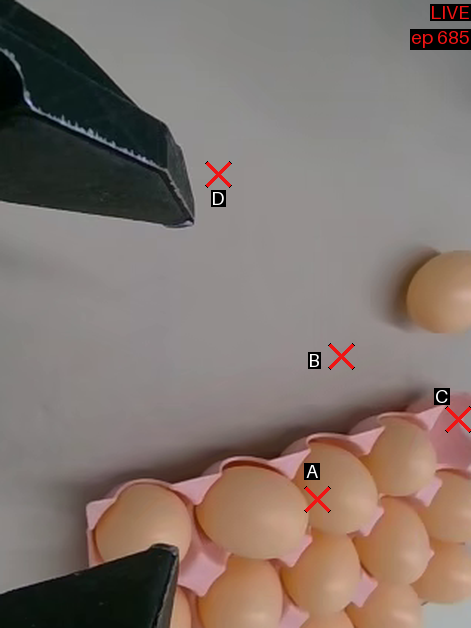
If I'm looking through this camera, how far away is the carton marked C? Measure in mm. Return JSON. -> {"value_mm": 339}
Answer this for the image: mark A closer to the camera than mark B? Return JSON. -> {"value": true}
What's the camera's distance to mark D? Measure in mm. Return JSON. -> {"value_mm": 243}
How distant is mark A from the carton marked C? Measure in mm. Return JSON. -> {"value_mm": 121}
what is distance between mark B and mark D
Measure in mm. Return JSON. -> {"value_mm": 117}
